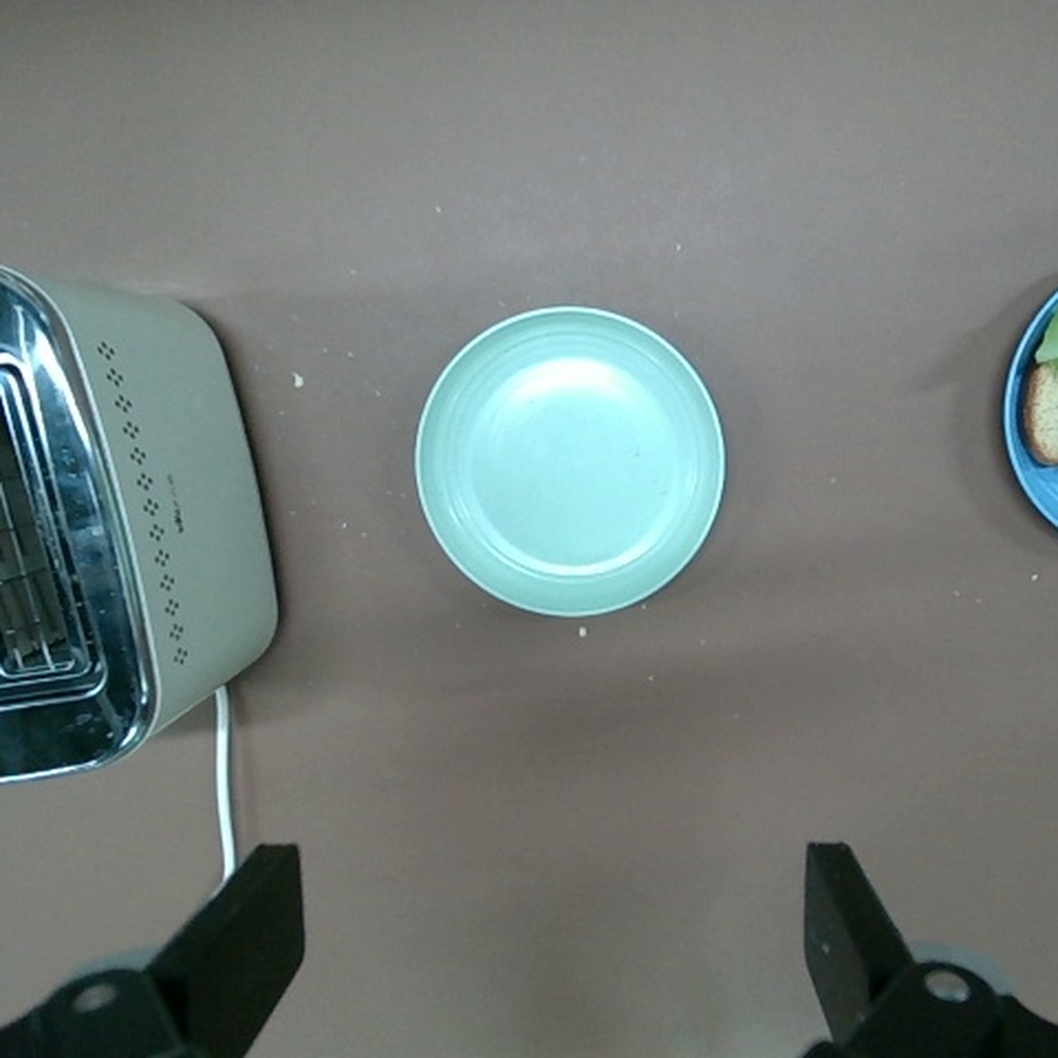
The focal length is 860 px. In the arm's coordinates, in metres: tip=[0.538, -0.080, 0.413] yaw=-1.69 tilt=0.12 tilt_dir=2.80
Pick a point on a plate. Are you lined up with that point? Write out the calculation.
Plate: pixel (571, 461)
Spot straight below the gripper: (610, 508)
Gap right in the image ≈ -0.025 m
Gap up in the image ≈ 0.031 m
Image right, in the arm's axes = (cos(yaw), sin(yaw)) = (cos(-1.69), sin(-1.69)) = (-0.119, -0.993)
Image up, in the arm's axes = (-sin(yaw), cos(yaw)) = (0.993, -0.119)
Move = gap right × image right + gap up × image up = -0.025 × (-0.119, -0.993) + 0.031 × (0.993, -0.119) = (0.034, 0.021) m
New position = tip + move = (0.538, -0.080) + (0.034, 0.021) = (0.572, -0.059) m
Length of the move = √(0.034² + 0.021²) = 0.040 m
Lined up (within 0.02 m)? 0.040 ≥ 0.02, so no
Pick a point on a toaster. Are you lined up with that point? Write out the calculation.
Toaster: pixel (71, 419)
Spot straight below the gripper: (610, 508)
Gap right in the image ≈ -0.242 m
Gap up in the image ≈ 0.075 m
Image right, in the arm's axes = (cos(yaw), sin(yaw)) = (cos(-1.69), sin(-1.69)) = (-0.119, -0.993)
Image up, in the arm's axes = (-sin(yaw), cos(yaw)) = (0.993, -0.119)
Move = gap right × image right + gap up × image up = -0.242 × (-0.119, -0.993) + 0.075 × (0.993, -0.119) = (0.103, 0.231) m
New position = tip + move = (0.538, -0.080) + (0.103, 0.231) = (0.641, 0.151) m
Length of the move = √(0.103² + 0.231²) = 0.253 m
Lined up (within 0.02 m)? 0.253 ≥ 0.02, so no
